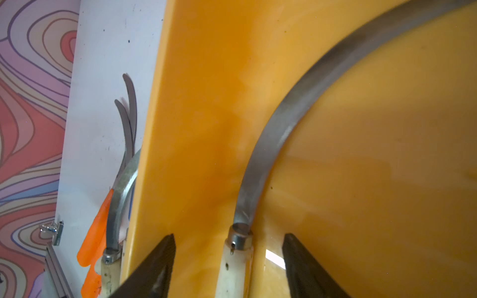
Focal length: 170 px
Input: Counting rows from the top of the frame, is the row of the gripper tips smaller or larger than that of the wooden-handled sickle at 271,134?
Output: Larger
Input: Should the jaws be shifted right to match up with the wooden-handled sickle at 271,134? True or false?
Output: True
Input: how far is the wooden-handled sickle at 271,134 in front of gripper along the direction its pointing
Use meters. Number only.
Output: 0.030
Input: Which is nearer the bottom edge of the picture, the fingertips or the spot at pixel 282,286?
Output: The spot at pixel 282,286
